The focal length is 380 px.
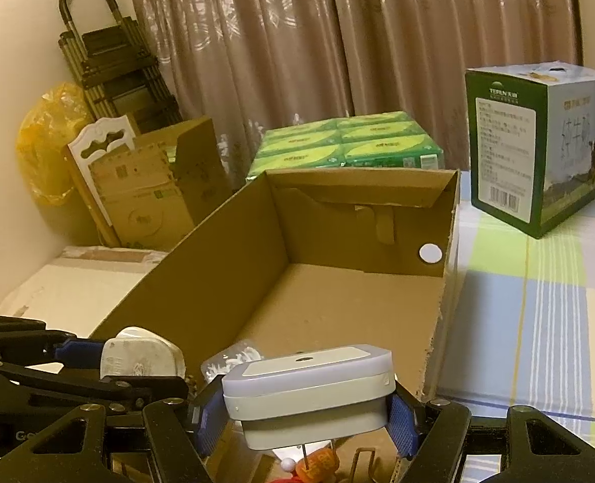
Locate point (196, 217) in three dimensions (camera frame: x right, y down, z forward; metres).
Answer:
(-0.322, -0.082, 1.181)

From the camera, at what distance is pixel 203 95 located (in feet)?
5.617

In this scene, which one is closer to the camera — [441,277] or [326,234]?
[441,277]

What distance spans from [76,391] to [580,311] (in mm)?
427

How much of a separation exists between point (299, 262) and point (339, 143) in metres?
0.198

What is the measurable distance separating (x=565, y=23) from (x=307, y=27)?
977 millimetres

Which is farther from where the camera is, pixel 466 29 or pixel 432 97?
pixel 432 97

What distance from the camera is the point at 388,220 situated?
1.264 ft

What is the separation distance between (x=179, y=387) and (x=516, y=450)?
6.89 inches

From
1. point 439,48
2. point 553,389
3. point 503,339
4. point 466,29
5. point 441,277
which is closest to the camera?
point 553,389

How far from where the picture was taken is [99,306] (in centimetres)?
101.8

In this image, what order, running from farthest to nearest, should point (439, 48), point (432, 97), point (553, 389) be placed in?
point (432, 97)
point (439, 48)
point (553, 389)

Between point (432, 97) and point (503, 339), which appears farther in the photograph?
point (432, 97)

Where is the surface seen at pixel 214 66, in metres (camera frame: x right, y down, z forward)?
(-0.383, -0.822, 1.606)

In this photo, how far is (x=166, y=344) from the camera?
0.202m

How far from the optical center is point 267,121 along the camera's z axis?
1.682 metres

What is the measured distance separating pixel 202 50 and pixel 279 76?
0.416 metres

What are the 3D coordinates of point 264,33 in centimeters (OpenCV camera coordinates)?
(-14.5, -89.8, 144.7)

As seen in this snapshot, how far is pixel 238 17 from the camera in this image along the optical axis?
4.647 feet

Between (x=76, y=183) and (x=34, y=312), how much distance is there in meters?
0.492

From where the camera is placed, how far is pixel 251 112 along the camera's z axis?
1.668 metres

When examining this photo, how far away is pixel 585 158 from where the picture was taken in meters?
0.412

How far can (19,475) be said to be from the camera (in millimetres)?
46
